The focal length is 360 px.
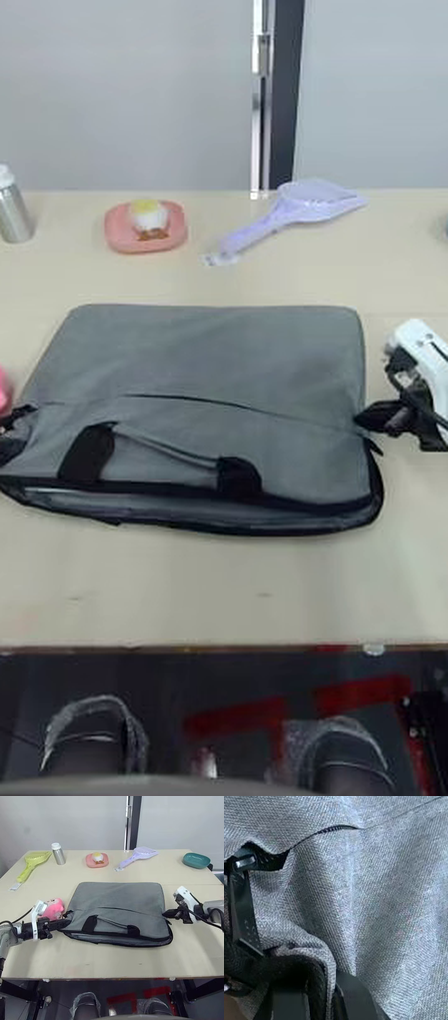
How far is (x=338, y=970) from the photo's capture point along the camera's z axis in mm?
85

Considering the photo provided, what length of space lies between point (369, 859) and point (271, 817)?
3.9 centimetres

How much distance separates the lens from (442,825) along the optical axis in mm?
165

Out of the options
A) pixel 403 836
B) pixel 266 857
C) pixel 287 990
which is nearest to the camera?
pixel 287 990

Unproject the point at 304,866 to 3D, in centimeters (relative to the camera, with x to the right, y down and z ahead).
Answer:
(-1.0, -1.2, 10.5)

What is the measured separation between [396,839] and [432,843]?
0.73 inches

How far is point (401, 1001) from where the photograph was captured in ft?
0.33

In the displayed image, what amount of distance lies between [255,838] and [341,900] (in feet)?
0.10

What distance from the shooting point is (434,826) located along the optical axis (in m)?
0.16

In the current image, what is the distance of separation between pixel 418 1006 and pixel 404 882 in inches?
1.81

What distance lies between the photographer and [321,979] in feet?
0.25

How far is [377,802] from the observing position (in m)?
0.14

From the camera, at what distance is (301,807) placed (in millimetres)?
111

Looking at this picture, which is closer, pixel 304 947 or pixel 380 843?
pixel 304 947

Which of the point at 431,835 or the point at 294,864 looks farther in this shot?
the point at 431,835

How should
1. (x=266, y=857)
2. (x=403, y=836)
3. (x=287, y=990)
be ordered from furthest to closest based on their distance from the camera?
(x=403, y=836) > (x=266, y=857) > (x=287, y=990)

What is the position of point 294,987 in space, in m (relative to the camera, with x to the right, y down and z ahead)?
(-0.009, 0.017, 0.075)

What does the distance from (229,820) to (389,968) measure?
0.06 metres

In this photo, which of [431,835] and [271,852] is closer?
[271,852]

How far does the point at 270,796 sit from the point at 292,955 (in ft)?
0.17

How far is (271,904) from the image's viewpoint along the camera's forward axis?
9.7 centimetres

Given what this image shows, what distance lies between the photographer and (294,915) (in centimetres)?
9.9

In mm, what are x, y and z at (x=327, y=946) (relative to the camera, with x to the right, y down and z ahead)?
(-3, 10, 93)
